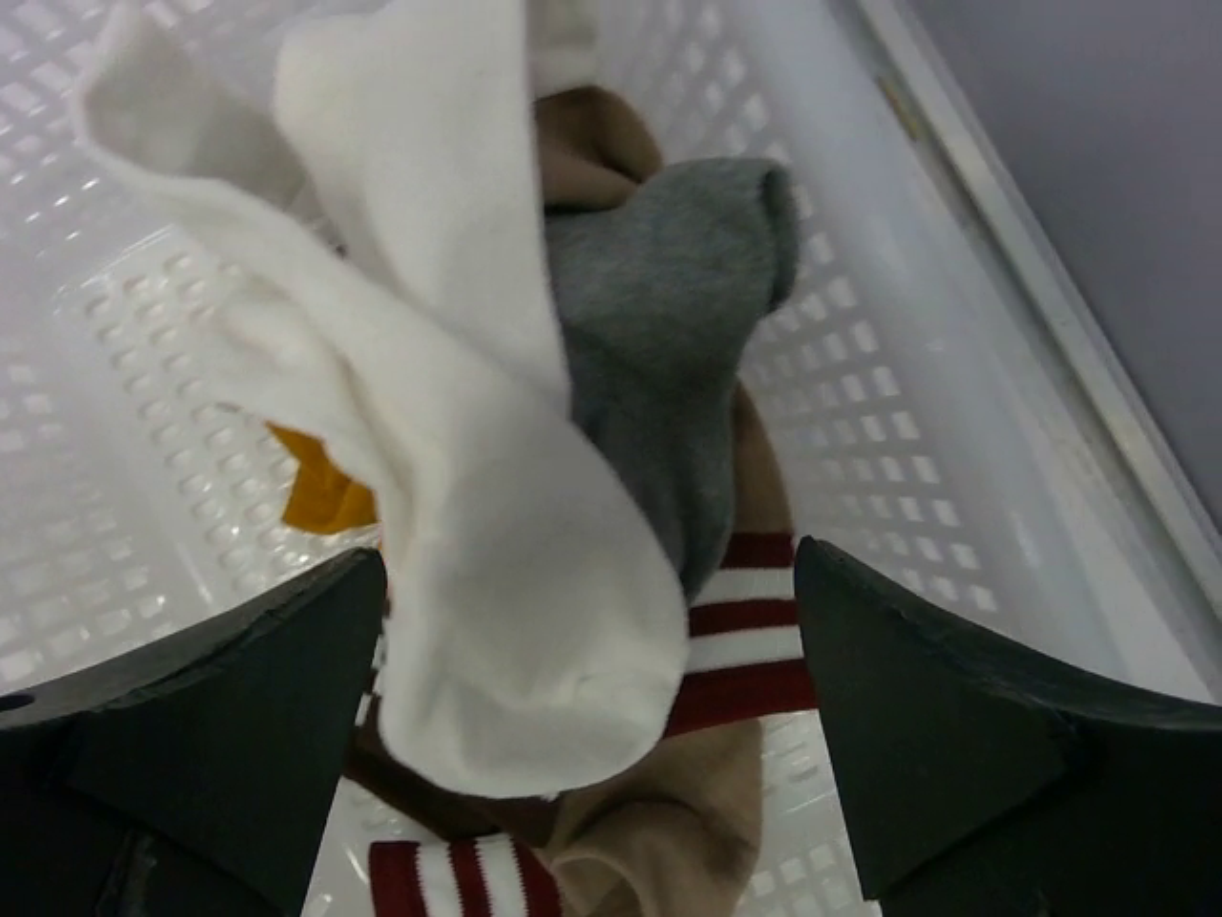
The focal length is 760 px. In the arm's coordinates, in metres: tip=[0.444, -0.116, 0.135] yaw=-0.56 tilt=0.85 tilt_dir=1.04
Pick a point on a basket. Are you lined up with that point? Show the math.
Basket: pixel (940, 449)
Where the gripper would land if it went straight down: (598, 542)
Offset right in the picture ≈ 0.073 m
Offset up in the picture ≈ 0.021 m
Picture right, in the arm's axes = (cos(yaw), sin(yaw)) = (cos(-0.56), sin(-0.56)) = (0.847, -0.531)
Picture up, in the arm's axes = (-sin(yaw), cos(yaw)) = (0.531, 0.847)
Move = offset right * picture right + offset up * picture up = 0.073 * (0.847, -0.531) + 0.021 * (0.531, 0.847) = (0.073, -0.021) m
Goal = tip + move = (0.444, -0.116) + (0.073, -0.021) = (0.517, -0.137) m
Length of the move = sqrt(0.073^2 + (-0.021)^2) = 0.076 m
Lined up (within 0.02 m)? 0.076 >= 0.02, so no
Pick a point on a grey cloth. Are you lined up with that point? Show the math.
Grey cloth: pixel (669, 277)
Where the gripper would land if it went straight down: (598, 542)
Offset right in the picture ≈ 0.017 m
Offset up in the picture ≈ 0.060 m
Picture right, in the arm's axes = (cos(yaw), sin(yaw)) = (cos(-0.56), sin(-0.56)) = (0.847, -0.531)
Picture up, in the arm's axes = (-sin(yaw), cos(yaw)) = (0.531, 0.847)
Move = offset right * picture right + offset up * picture up = 0.017 * (0.847, -0.531) + 0.060 * (0.531, 0.847) = (0.046, 0.042) m
Goal = tip + move = (0.444, -0.116) + (0.046, 0.042) = (0.490, -0.074) m
Length of the move = sqrt(0.046^2 + 0.042^2) = 0.062 m
Lined up (within 0.02 m)? 0.062 >= 0.02, so no
